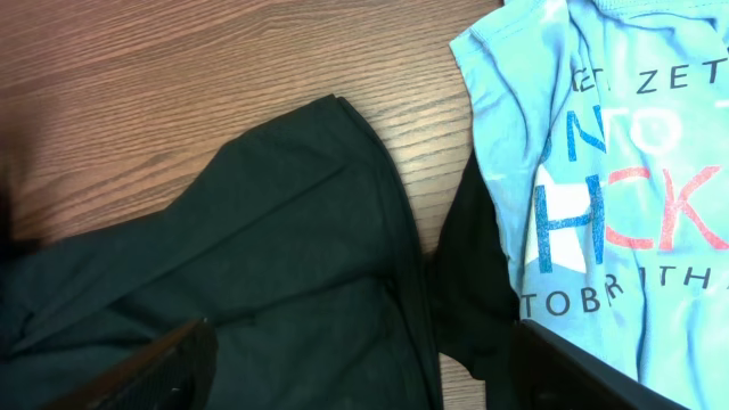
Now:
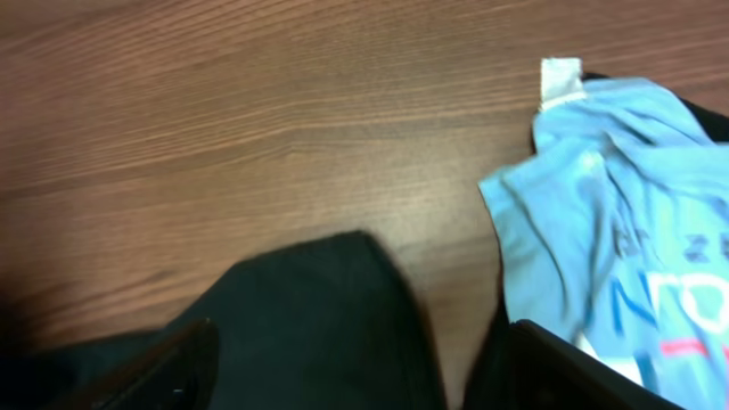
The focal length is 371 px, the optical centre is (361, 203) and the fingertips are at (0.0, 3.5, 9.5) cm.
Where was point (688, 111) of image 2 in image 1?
out of view
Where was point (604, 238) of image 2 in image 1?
[563, 79]
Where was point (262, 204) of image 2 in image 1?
[245, 82]
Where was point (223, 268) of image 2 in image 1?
[216, 146]
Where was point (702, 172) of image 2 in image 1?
[656, 2]
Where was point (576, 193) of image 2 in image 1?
[540, 38]
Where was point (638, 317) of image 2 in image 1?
[591, 146]
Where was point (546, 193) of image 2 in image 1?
[512, 42]
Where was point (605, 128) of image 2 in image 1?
out of view
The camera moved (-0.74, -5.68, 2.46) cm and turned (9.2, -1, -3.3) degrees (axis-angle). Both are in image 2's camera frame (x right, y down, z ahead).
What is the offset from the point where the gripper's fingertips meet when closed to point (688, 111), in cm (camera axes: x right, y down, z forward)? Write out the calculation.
Match in image 1: out of view, so can't triangulate
Depth ≈ 22.8 cm
Right of the camera ≈ 20.4 cm
Down from the camera ≈ -5.8 cm
From the fingertips = (right, down, depth) - fingertips = (20.4, -5.8, 22.8) - (0.0, 3.5, 9.5) = (20.4, -9.3, 13.3) cm
Between the fingers? no
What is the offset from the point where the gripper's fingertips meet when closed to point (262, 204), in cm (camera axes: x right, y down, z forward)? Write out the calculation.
Match in image 1: (245, 82)
Lens distortion: small
With the camera's turn undone = (245, 82) rotated by (-9.2, 1, 3.3) degrees = (262, 140)
Disparity in y = 140 - 204 = -64 px
Pixels from centre = 140 - 203 = -63 px
Depth = (focal length * move down - pixels from centre * move ahead) / disparity = (371 * (-5.68) - (-63) * 2.46) / (-64) = (-2107.28 - (-154.98)) / (-64) = -1952.3 / (-64) = 30.5 cm
Right of the camera = (x - centre x) * depth / focal length = (262 - 361) * 30.5 / 371 = -8.1 cm
Down from the camera = (y - centre y) * depth / focal length = (204 - 203) * 30.5 / 371 = 0.1 cm
From the fingertips = (right, down, depth) - fingertips = (-8.1, 0.1, 30.5) - (0.0, 3.5, 9.5) = (-8.1, -3.4, 21.0) cm
Between the fingers? no
